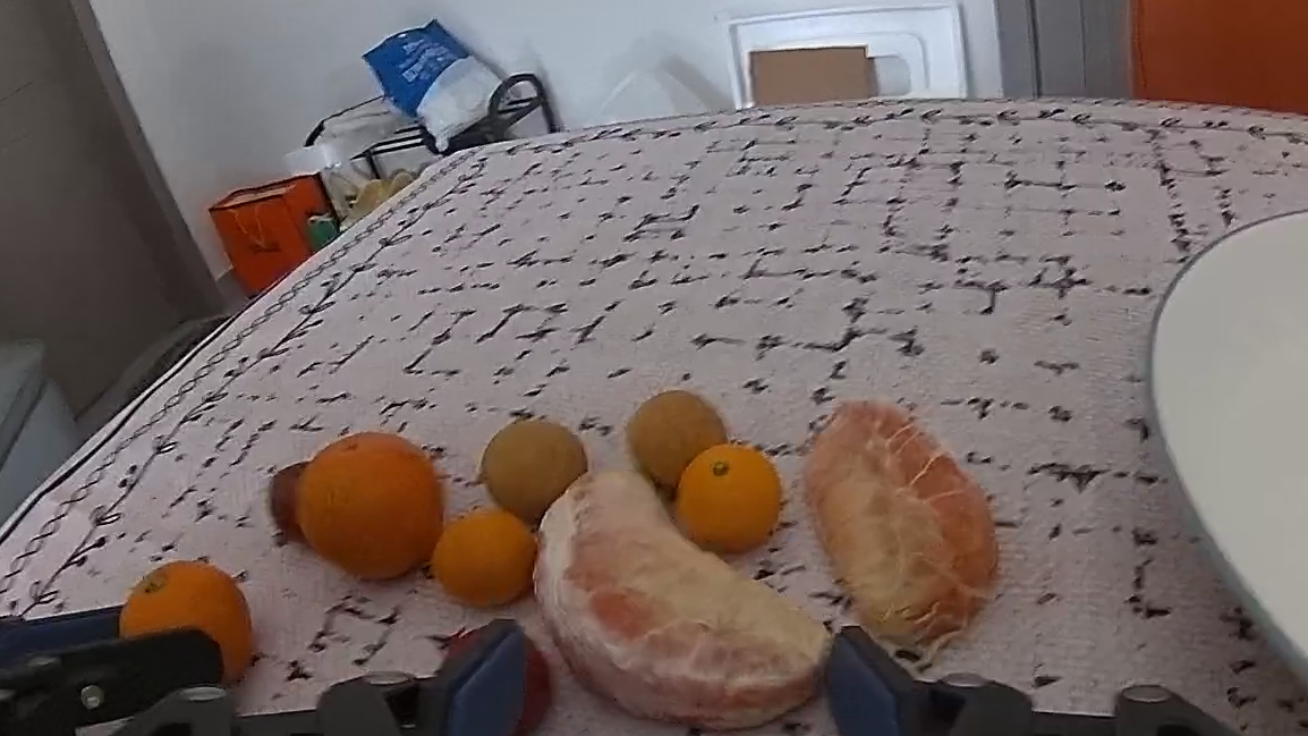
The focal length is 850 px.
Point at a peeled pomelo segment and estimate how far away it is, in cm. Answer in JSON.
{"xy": [906, 531], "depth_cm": 17.4}
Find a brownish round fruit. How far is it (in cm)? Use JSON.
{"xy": [534, 459], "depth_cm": 21.4}
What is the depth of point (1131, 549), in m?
0.169
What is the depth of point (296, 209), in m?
2.137
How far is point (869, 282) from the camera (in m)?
0.273
